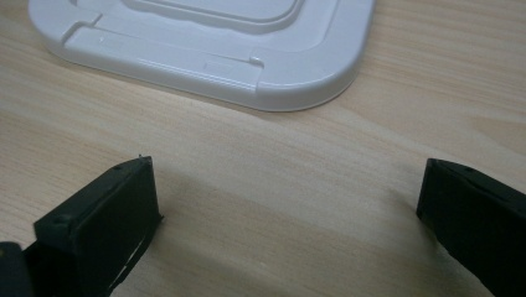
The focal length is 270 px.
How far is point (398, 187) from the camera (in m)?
0.10
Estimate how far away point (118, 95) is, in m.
0.12
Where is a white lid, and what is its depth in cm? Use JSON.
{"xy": [263, 55], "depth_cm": 11.6}
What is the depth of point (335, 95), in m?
0.12
